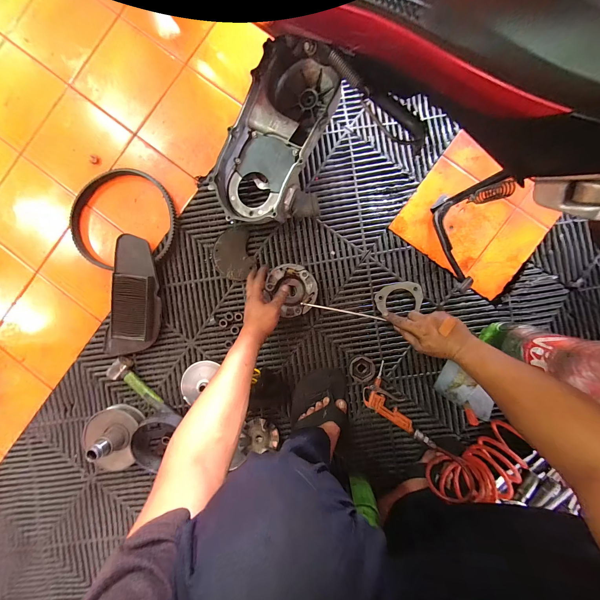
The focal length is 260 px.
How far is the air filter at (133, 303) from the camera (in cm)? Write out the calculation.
Opposite edges: (139, 237), (127, 356)
Physical size ≈ 26.8 cm
Size in pixels = sqrt((139 - 127)^2 + (356 - 237)^2) = 120 px
Distance from the camera = focal length * physical size / size in pixels = 260 * 26.8 / 120 = 58.1 cm
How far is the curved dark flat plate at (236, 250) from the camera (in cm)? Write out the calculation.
Opposite edges: (236, 225), (236, 282)
Physical size ≈ 12.9 cm
Size in pixels = 282 - 225 = 57 px
Distance from the camera = focal length * physical size / size in pixels = 260 * 12.9 / 57 = 58.8 cm
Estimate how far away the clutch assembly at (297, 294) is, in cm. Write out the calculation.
Opposite edges: (291, 263), (291, 318)
Physical size ≈ 12.2 cm
Size in pixels = 318 - 263 = 55 px
Distance from the camera = focal length * physical size / size in pixels = 260 * 12.2 / 55 = 57.7 cm
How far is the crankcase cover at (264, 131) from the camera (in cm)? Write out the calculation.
Opposite edges: (292, 36), (255, 224)
Physical size ≈ 40.3 cm
Size in pixels = sqrt((292 - 255)^2 + (224 - 36)^2) = 192 px
Distance from the camera = focal length * physical size / size in pixels = 260 * 40.3 / 192 = 54.6 cm
